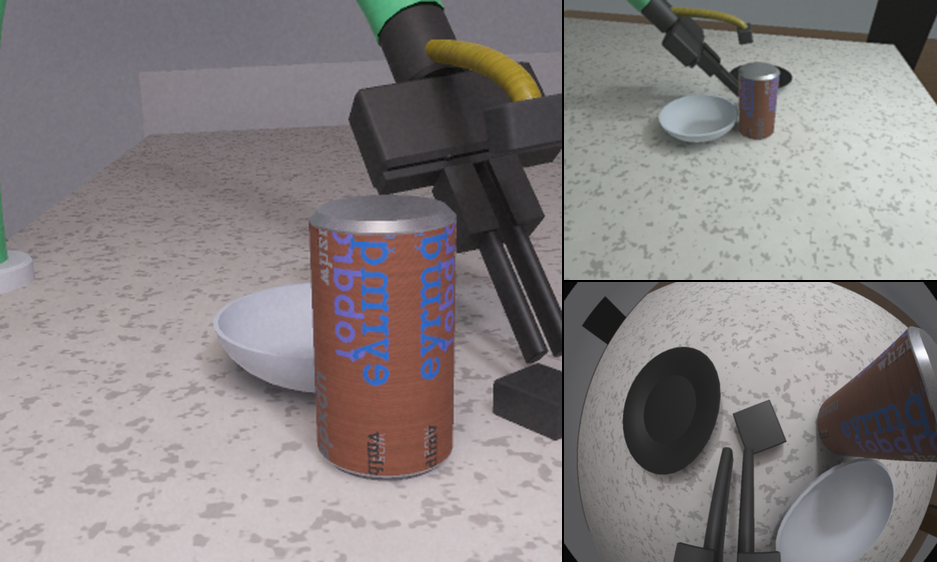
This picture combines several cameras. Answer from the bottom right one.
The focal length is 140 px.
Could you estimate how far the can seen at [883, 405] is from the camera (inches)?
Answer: Roughly 1.6 in.
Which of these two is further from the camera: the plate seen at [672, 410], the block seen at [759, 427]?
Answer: The plate.
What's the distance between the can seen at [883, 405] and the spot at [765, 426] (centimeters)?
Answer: Roughly 8.9 cm.
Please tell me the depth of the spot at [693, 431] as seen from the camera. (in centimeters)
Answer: Roughly 13.4 cm.
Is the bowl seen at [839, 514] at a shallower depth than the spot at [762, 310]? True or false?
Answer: True.
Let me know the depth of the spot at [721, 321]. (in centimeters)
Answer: Roughly 16.9 cm.
